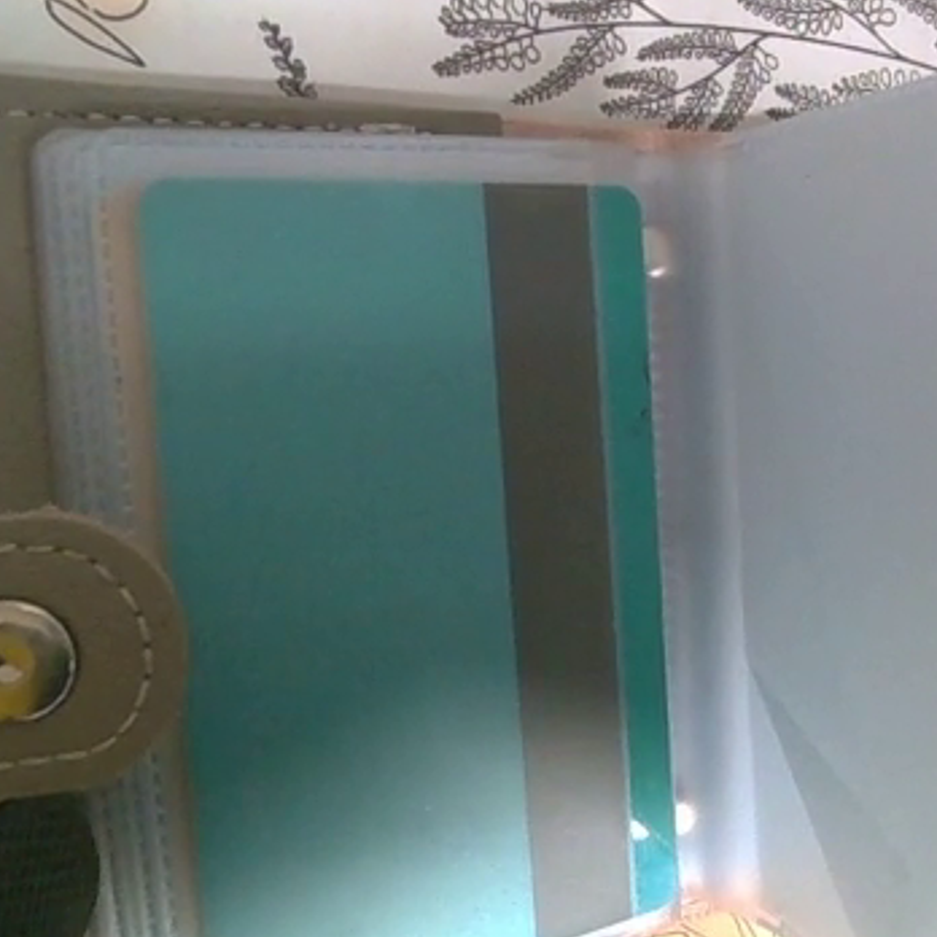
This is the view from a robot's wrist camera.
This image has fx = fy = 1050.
Query: Looking from the bottom of the picture upward, is the teal credit card near (407, 440) seen later than the metal snap button near (6, 650)?
Result: Yes.
Query: In a mirror-image copy of this picture, where would the metal snap button near (6, 650) be relative to the teal credit card near (407, 440): left or right?
Result: Right.
Query: If the metal snap button near (6, 650) had been mistakenly moved to exactly where the teal credit card near (407, 440) is, which way would it need to go back in the image, left or right?
Result: Left.
Query: Treating the image as a 2D array with row 0 at the bottom, is the teal credit card near (407, 440) in a lower-numbered row than the metal snap button near (6, 650)?
Result: No.
